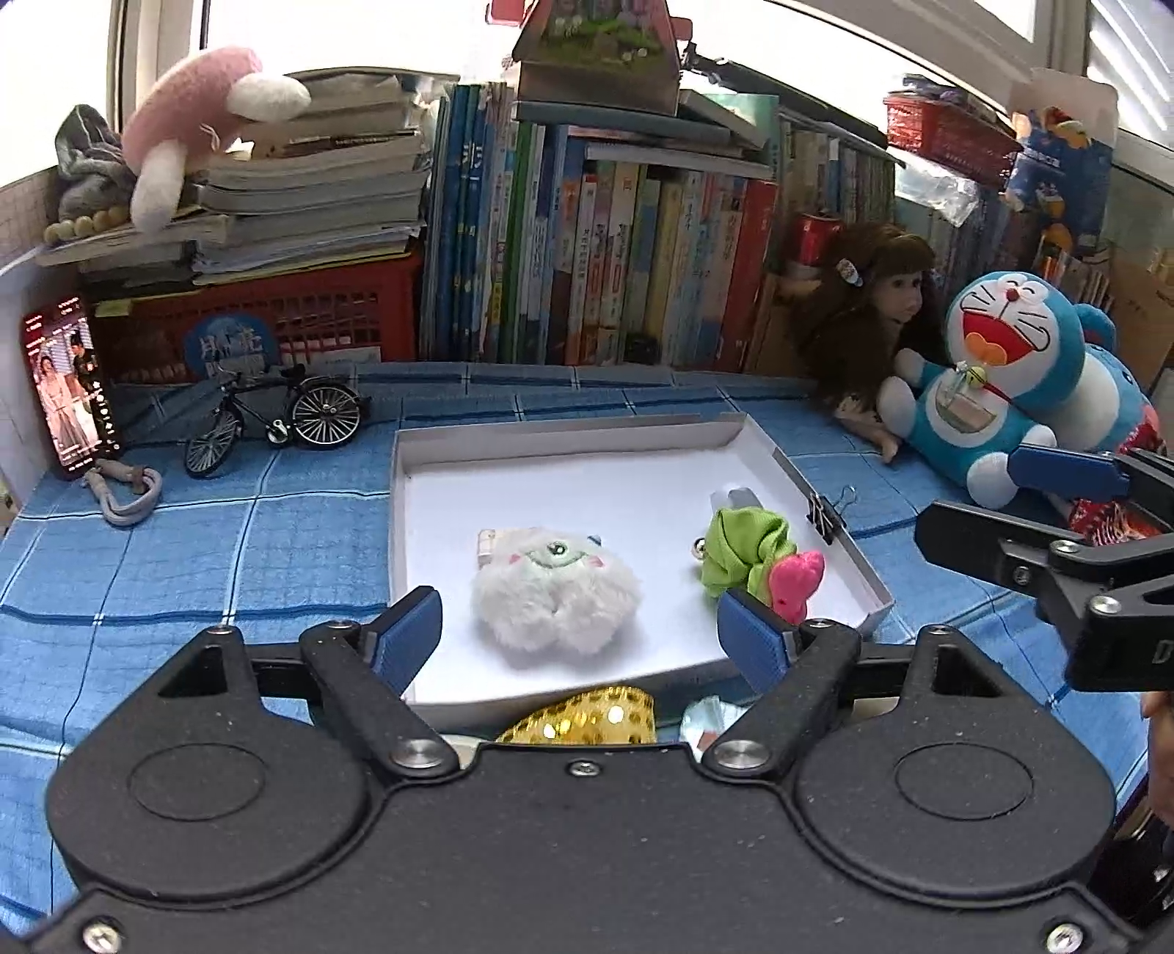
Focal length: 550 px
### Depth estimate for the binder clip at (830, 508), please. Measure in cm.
The camera is 37.3 centimeters from the binder clip at (830, 508).

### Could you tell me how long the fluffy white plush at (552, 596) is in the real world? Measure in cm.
around 9.5 centimeters

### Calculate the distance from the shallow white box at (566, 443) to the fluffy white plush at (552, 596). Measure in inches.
I get 6.8 inches.

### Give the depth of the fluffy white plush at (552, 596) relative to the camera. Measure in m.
Looks like 0.293 meters.

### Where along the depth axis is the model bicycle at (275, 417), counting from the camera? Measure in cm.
About 42.6 centimeters from the camera.

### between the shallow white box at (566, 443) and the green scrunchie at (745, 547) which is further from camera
The shallow white box, by depth.

